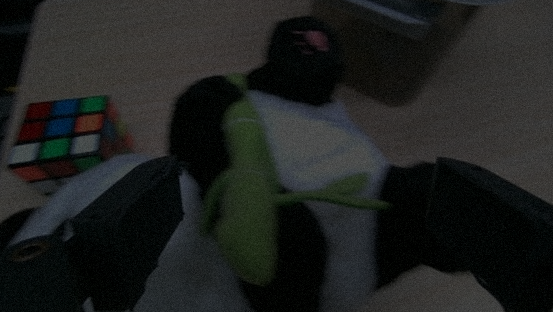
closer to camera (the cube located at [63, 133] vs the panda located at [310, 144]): the panda
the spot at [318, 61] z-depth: 15 centimetres
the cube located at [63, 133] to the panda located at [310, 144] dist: 17 centimetres
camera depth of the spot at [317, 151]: 14 centimetres
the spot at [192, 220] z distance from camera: 14 centimetres
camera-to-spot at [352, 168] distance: 14 centimetres
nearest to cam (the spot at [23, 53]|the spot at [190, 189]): the spot at [190, 189]
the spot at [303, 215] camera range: 12 centimetres
